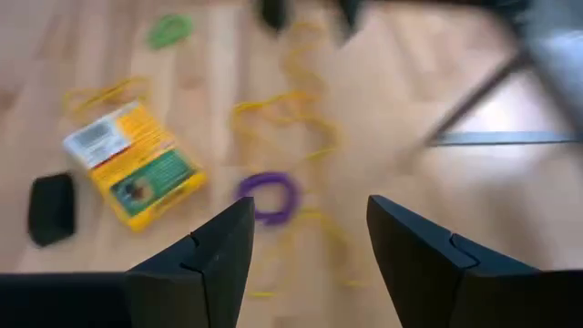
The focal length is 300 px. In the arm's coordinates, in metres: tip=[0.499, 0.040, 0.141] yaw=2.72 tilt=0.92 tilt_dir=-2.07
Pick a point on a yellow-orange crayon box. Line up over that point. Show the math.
Yellow-orange crayon box: at (135, 164)
Where the gripper would land: (283, 282)
Offset right in the image ≈ -0.127 m
Offset up in the image ≈ 0.085 m
Image right, in the arm's axes = (cos(yaw), sin(yaw)) = (cos(2.72), sin(2.72)) = (-0.912, 0.409)
Image up, in the arm's axes = (-sin(yaw), cos(yaw)) = (-0.409, -0.912)
Move = offset right × image right + offset up × image up = -0.127 × (-0.912, 0.409) + 0.085 × (-0.409, -0.912) = (0.081, -0.129) m
Goal = tip + move = (0.499, 0.040) + (0.081, -0.129) = (0.580, -0.089) m
Length of the move = √(0.081² + (-0.129)²) = 0.152 m
Lined up to begin with (within 0.02 m)? 0.152 ≥ 0.02, so no
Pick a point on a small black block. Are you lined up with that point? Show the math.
Small black block: at (50, 209)
Where the gripper would land: (283, 282)
Offset right in the image ≈ -0.168 m
Offset up in the image ≈ 0.038 m
Image right, in the arm's axes = (cos(yaw), sin(yaw)) = (cos(2.72), sin(2.72)) = (-0.912, 0.409)
Image up, in the arm's axes = (-sin(yaw), cos(yaw)) = (-0.409, -0.912)
Move = offset right × image right + offset up × image up = -0.168 × (-0.912, 0.409) + 0.038 × (-0.409, -0.912) = (0.138, -0.103) m
Goal = tip + move = (0.499, 0.040) + (0.138, -0.103) = (0.637, -0.063) m
Length of the move = √(0.138² + (-0.103)²) = 0.172 m
Lined up (within 0.02 m)? 0.172 ≥ 0.02, so no
